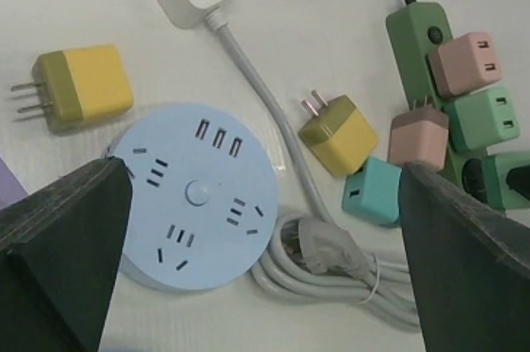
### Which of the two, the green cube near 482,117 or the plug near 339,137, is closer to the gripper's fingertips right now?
plug

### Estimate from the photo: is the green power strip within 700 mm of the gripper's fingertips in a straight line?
yes

